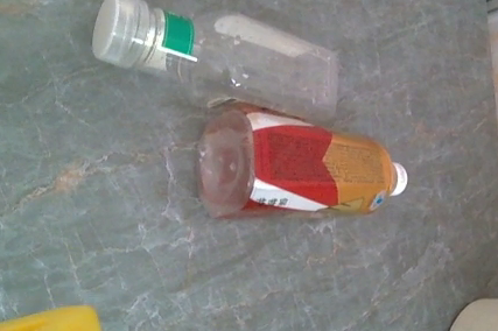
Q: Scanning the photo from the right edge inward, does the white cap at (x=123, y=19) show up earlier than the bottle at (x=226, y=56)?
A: No
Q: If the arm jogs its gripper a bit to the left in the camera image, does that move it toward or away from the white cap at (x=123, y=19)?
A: Toward
